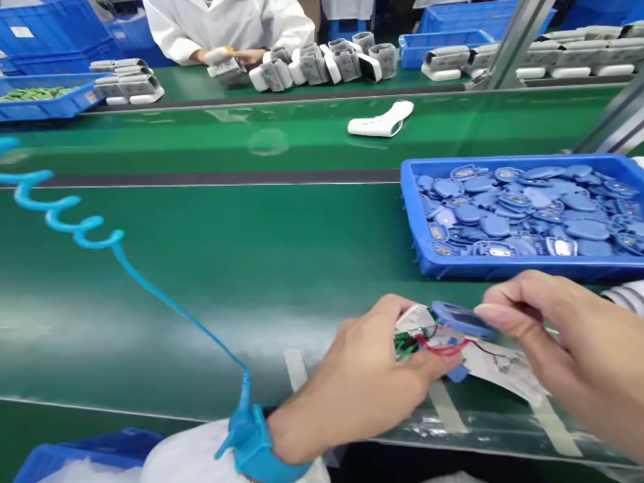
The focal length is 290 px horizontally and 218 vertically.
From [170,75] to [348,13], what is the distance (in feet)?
7.91

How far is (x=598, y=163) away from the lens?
343 mm

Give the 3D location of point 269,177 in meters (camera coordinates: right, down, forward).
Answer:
(-0.085, -0.138, 0.450)

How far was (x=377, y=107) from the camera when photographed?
69.1 cm

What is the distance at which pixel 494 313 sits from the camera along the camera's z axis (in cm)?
21.1

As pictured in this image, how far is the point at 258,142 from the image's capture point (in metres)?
1.16

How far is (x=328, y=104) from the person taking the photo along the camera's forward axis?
2.351 ft

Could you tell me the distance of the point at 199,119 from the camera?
112.2 cm

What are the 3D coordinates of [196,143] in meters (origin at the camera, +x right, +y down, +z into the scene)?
(-0.534, -0.553, 1.136)

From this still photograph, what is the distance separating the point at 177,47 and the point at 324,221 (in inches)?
38.83

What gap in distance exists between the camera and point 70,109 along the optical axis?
0.60m

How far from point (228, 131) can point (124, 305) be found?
109.6cm

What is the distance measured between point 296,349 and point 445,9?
7.951 feet

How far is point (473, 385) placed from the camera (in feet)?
0.93

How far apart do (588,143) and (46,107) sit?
1.03 m

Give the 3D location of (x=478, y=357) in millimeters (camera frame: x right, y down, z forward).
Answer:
(121, 117, 260)

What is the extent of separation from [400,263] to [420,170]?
0.16 meters

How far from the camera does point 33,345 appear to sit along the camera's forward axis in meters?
0.32
